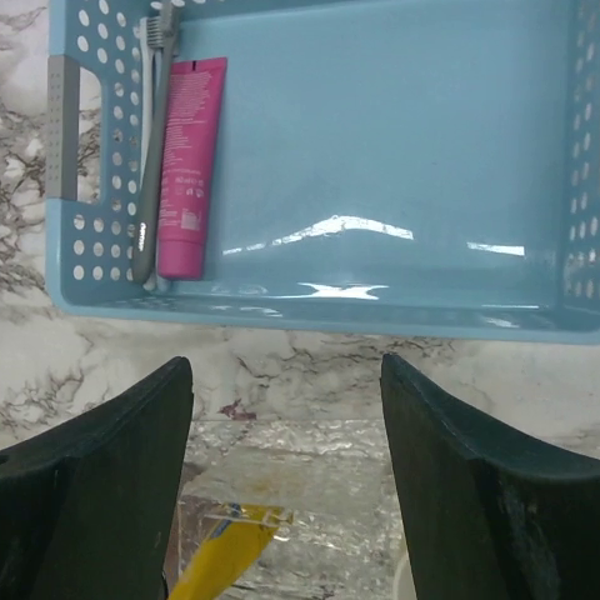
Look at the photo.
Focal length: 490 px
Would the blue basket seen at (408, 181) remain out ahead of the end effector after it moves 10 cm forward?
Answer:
Yes.
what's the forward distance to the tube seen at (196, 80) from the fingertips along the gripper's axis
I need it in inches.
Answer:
Roughly 9.6 in.
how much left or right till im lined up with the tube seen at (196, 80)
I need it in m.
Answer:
Left: 0.066 m.
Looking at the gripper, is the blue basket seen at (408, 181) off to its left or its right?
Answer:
Right.
